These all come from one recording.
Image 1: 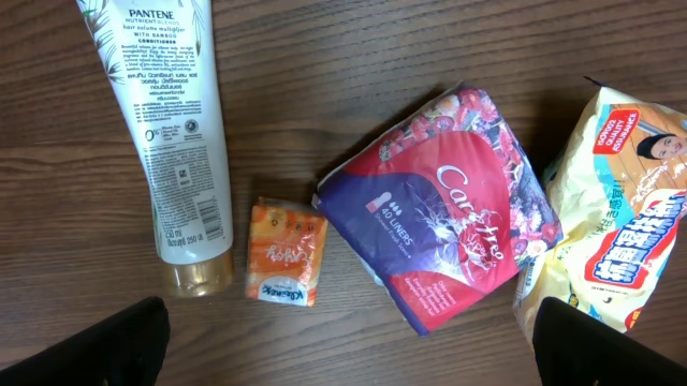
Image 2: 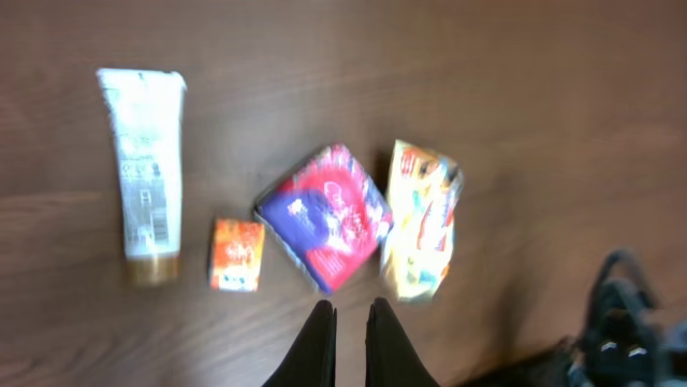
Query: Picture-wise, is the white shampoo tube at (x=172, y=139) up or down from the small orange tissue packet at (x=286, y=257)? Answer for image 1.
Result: Up
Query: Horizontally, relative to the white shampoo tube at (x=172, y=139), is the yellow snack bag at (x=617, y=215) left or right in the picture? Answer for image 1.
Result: Right
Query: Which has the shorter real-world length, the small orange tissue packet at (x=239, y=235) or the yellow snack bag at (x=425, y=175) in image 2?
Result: The small orange tissue packet
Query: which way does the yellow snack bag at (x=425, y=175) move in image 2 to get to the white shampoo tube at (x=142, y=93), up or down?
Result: Up
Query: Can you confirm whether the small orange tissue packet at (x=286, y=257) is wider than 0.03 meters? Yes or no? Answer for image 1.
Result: Yes
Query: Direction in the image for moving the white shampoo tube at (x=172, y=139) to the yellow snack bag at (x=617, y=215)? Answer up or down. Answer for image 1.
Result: Down
